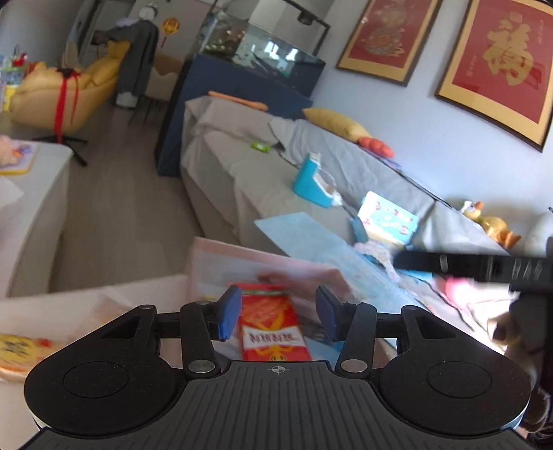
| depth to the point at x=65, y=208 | 71 cm |
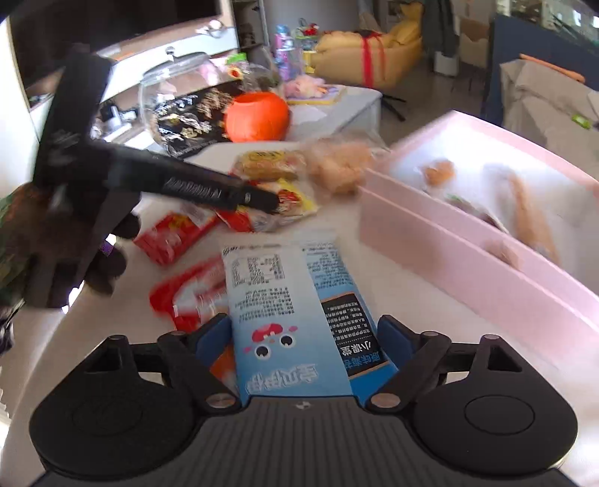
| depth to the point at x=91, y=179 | 12 cm |
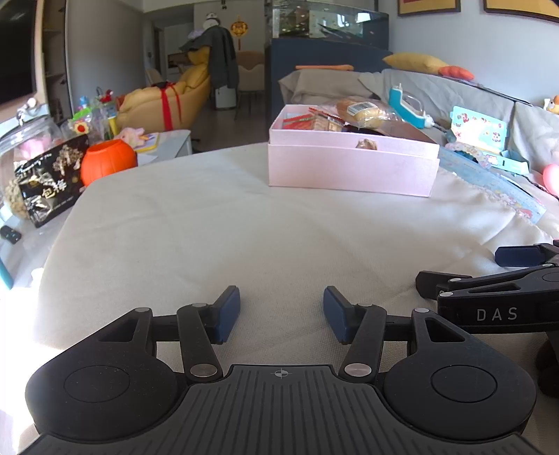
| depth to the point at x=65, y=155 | 48 cm |
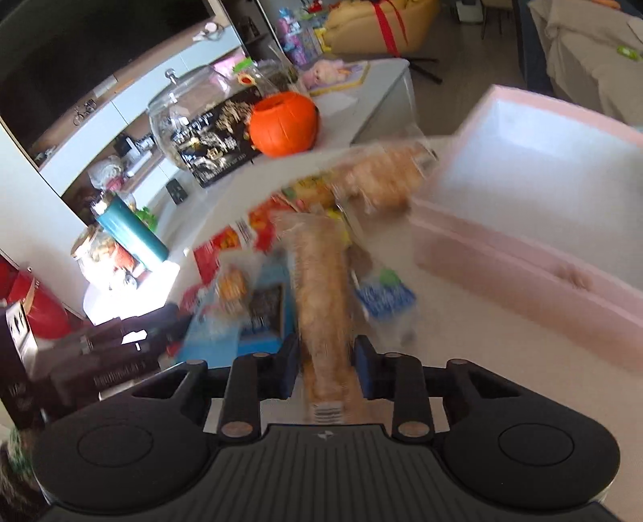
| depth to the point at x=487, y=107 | 22 cm |
